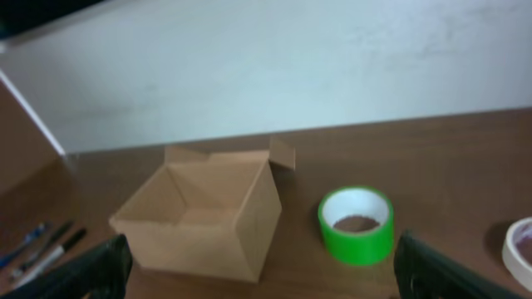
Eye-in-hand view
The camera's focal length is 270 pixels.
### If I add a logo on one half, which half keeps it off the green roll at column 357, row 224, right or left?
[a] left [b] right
a

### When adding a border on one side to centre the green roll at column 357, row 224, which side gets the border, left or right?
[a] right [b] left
a

